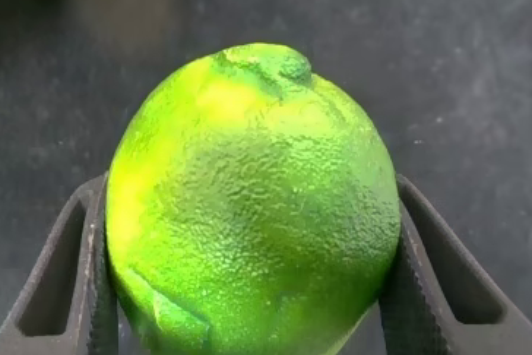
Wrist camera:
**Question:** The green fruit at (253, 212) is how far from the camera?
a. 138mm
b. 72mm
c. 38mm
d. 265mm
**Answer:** b.

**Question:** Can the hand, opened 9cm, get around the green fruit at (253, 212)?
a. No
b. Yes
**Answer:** b.

